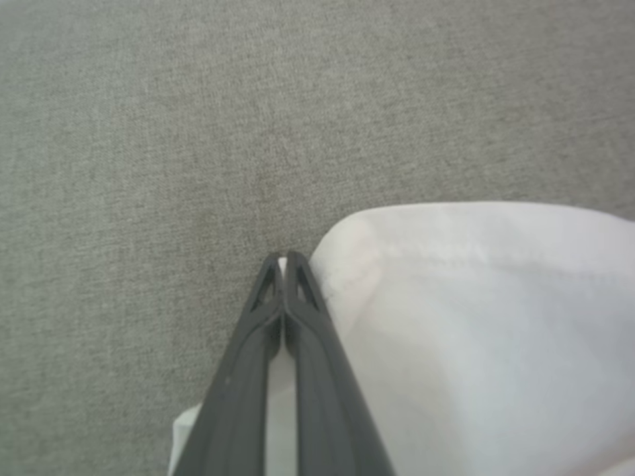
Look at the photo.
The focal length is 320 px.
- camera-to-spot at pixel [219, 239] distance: 8.3 centimetres
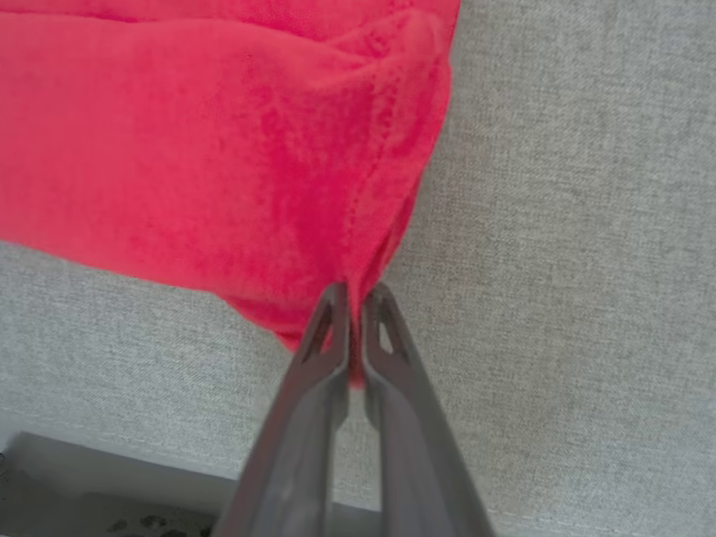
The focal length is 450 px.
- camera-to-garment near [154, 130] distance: 13.1 centimetres
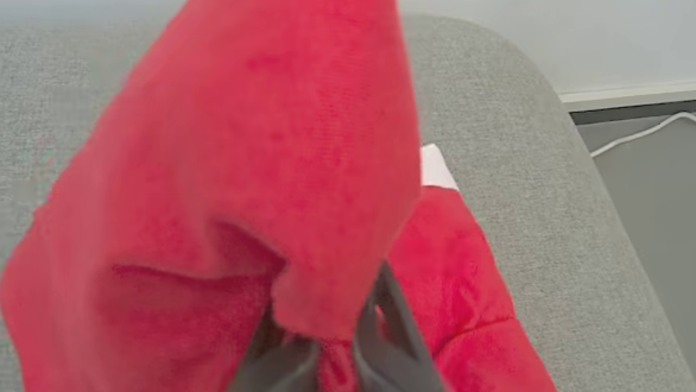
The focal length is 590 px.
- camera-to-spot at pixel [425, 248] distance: 24.9 centimetres
